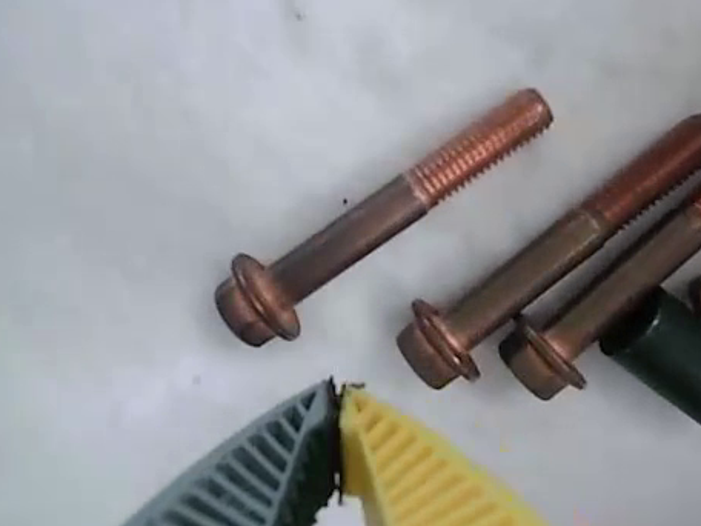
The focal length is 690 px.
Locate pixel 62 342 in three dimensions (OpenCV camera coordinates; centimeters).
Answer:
(-6.8, 1.9, 16.8)

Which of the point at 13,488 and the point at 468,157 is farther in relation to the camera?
the point at 13,488

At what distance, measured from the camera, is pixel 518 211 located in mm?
152

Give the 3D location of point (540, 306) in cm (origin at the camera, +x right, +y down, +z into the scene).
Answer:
(4.2, 1.0, 15.1)

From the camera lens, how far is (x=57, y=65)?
15.2 centimetres

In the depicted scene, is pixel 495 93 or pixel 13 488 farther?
pixel 13 488

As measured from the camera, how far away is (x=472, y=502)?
9.9 cm

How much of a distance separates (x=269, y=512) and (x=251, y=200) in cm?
7.8

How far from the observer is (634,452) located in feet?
0.543

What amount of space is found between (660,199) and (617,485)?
0.236ft

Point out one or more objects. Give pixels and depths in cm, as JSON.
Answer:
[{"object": "dark sleeve", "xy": [692, 366], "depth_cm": 14.2}]

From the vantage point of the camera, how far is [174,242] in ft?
0.524

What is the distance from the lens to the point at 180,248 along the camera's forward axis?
16.0cm

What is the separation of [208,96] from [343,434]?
0.255 ft

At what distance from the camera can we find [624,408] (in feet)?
0.533

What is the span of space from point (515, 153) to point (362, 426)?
6.9 centimetres

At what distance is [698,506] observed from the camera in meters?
0.168
